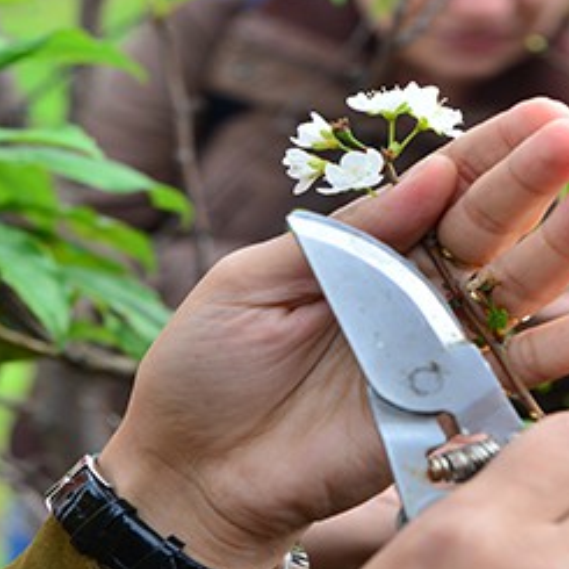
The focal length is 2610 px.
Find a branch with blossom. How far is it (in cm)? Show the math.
Position in the image: (382, 170)
Opposite edges: (347, 101), (542, 414)
Apparent size = sqrt((542 - 347)**2 + (414 - 101)**2) = 369 px
True size ~ 11.3 cm
Distance = focal length * true size / apparent size = 2610 * 11.3 / 369 = 79.9 cm
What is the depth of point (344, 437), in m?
0.805
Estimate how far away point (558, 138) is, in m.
0.773
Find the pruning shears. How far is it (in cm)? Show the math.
Position in the image: (409, 361)
Opposite edges: (328, 217), (472, 474)
Apparent size = sqrt((472 - 328)**2 + (474 - 217)**2) = 295 px
True size ~ 8.6 cm
Distance = focal length * true size / apparent size = 2610 * 8.6 / 295 = 76.1 cm
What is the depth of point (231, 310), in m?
0.797
